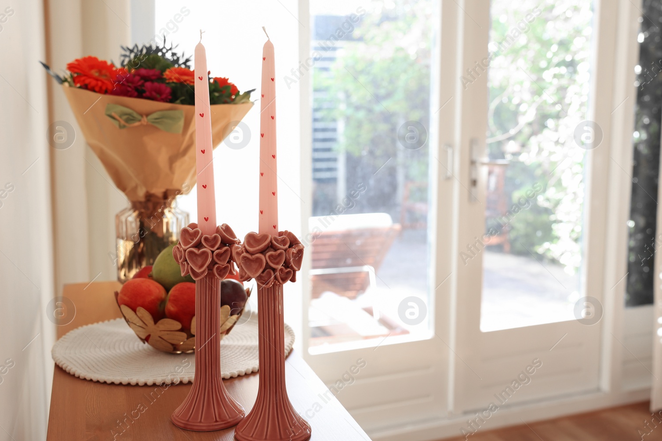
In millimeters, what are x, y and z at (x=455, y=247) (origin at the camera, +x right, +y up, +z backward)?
(495, -108, -2218)

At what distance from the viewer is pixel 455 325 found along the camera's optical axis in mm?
2246

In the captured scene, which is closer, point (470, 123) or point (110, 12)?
point (110, 12)

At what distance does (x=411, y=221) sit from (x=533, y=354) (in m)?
0.83

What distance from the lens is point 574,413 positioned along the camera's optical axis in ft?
8.14

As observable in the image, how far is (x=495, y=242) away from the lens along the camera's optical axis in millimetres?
2334

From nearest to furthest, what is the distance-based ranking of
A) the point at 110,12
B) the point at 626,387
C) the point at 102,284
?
the point at 102,284, the point at 110,12, the point at 626,387

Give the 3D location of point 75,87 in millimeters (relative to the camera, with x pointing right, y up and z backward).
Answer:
(-444, 232, -961)

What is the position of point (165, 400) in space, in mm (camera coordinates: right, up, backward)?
(-190, -207, -632)

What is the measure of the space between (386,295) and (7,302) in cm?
169

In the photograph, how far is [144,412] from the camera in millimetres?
608

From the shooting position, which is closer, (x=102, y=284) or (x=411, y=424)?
(x=102, y=284)

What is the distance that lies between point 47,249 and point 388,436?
4.71 feet

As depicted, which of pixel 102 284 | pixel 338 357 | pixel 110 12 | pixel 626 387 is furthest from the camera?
pixel 626 387

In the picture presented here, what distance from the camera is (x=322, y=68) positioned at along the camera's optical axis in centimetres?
201

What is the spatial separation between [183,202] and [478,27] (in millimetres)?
1284

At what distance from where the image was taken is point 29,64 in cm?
107

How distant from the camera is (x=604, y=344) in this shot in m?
2.51

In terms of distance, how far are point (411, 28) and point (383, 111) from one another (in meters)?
0.33

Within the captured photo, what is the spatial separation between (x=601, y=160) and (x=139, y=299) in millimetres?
2231

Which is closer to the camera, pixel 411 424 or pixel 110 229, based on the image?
pixel 110 229

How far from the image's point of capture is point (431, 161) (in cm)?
219

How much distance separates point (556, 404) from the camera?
8.00ft
